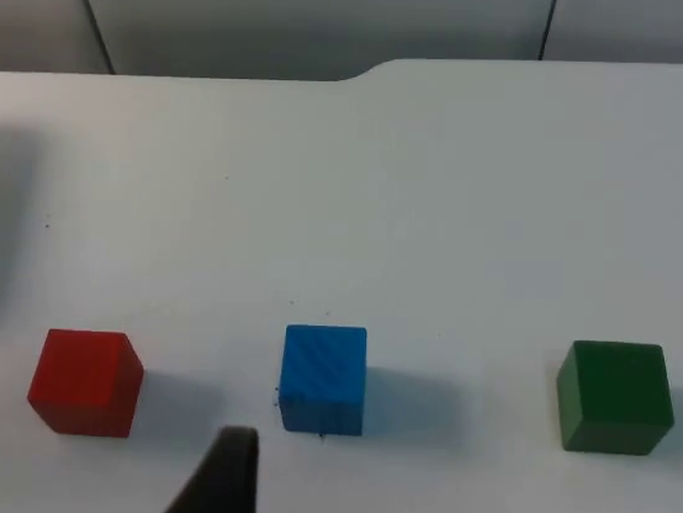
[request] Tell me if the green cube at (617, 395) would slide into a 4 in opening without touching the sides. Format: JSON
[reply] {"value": true}
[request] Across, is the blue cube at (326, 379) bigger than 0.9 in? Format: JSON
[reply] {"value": true}
